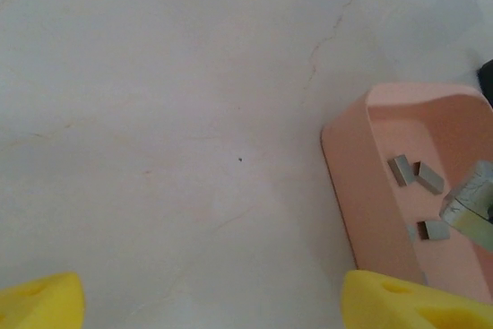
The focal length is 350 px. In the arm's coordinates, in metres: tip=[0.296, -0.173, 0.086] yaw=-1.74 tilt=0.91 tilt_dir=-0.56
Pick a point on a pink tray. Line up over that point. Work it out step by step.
Pink tray: at (437, 125)
Going straight down, the gripper lands at: (141, 292)
Gap right in the image: about 0.217 m
Gap up in the image: about 0.117 m
Image right, in the arm's axes = (cos(yaw), sin(yaw)) = (cos(-1.74), sin(-1.74)) = (-0.168, -0.986)
Image up, in the arm's axes = (-sin(yaw), cos(yaw)) = (0.986, -0.168)
Move = gap right * image right + gap up * image up = 0.217 * (-0.168, -0.986) + 0.117 * (0.986, -0.168) = (0.079, -0.234) m
Target = tip + move = (0.296, -0.173) + (0.079, -0.234) = (0.375, -0.407) m
Distance to move = sqrt(0.079^2 + (-0.234)^2) = 0.247 m
Lined up before the move (within 0.02 m)? 0.247 >= 0.02, so no
